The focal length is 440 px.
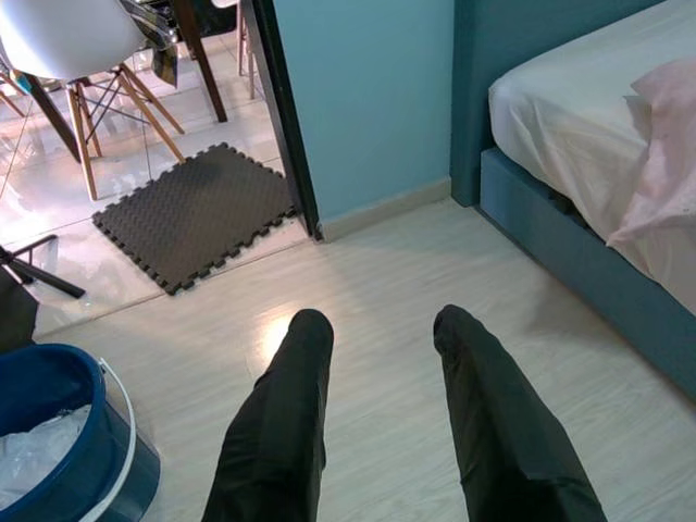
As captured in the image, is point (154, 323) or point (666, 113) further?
point (154, 323)

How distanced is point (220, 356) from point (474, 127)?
810mm

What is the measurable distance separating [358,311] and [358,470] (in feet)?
1.177

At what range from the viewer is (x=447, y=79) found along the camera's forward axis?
1077 millimetres

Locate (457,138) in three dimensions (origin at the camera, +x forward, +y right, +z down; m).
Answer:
(1.163, 0.273, -0.315)

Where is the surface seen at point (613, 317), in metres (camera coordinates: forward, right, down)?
(0.908, 0.533, 0.117)

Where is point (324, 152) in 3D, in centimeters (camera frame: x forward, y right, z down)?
(107.2, -6.7, -25.6)

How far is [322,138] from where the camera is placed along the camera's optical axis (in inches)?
41.22

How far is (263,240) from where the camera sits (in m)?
1.274

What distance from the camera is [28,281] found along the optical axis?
48.48 inches

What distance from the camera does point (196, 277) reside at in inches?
46.94

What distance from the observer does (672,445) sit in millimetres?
765

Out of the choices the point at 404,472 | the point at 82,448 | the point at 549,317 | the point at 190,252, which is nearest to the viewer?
the point at 82,448

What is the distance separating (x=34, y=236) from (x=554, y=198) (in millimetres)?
1507

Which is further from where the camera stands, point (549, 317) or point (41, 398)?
point (549, 317)

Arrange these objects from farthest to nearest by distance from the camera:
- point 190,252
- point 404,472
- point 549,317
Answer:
point 190,252, point 549,317, point 404,472

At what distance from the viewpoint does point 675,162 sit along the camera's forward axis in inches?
24.47

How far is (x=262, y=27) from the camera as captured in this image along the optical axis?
0.874 metres

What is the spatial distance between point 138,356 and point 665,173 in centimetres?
108.1

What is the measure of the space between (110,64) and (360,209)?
34.57 inches

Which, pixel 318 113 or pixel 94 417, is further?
pixel 318 113

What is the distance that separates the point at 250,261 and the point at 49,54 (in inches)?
31.82

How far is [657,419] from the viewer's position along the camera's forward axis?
0.797 m
